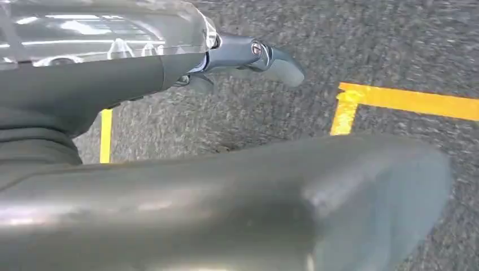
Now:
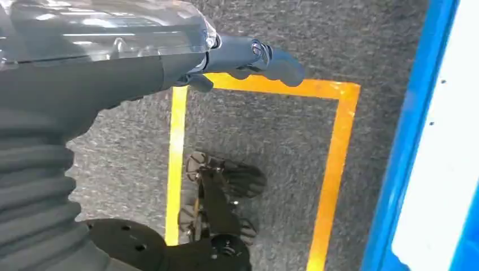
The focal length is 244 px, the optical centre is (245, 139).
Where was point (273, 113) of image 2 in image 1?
[296, 104]
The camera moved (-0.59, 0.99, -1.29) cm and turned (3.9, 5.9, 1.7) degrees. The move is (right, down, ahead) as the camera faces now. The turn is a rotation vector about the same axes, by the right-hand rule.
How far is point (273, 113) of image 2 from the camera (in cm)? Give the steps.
Match in image 1: (296, 104)
Lens distortion: small
Without the rotation = (296, 104) rotated by (-3.9, -5.9, -1.7) degrees = (269, 120)
Shift in y = 120 - 113 = 7 px, too small to triangulate
Estimated depth ~ 28.7 cm
